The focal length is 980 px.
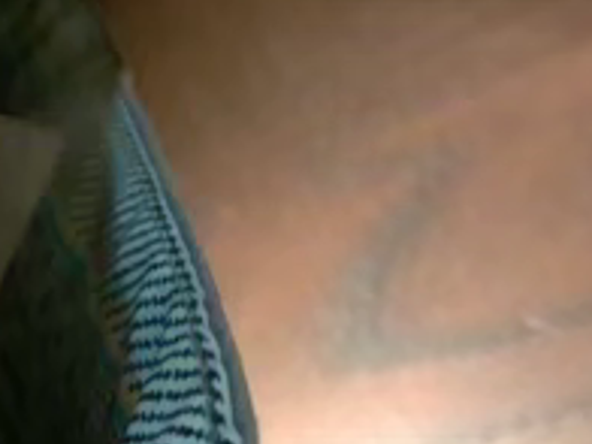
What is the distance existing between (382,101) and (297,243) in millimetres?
46

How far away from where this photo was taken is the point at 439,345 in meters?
0.286

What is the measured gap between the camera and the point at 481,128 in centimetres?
28.4

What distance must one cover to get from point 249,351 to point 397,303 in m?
0.045

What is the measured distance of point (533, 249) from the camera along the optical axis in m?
0.282

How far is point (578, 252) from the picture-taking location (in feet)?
0.920

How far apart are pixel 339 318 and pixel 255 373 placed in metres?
0.030

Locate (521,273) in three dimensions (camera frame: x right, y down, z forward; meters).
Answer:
(0.059, 0.014, 0.282)

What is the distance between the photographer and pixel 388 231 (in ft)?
0.944

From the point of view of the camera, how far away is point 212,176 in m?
0.295

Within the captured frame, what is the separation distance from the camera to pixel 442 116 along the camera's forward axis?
285mm

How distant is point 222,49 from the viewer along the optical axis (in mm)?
294

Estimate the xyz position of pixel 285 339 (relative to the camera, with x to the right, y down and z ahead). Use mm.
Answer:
(-4, 35, 292)

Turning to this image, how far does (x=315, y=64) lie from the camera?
0.290 metres

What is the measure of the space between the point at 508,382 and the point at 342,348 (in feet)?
0.148

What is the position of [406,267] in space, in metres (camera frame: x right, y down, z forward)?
(0.029, 0.013, 0.287)

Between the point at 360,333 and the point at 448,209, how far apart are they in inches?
1.66
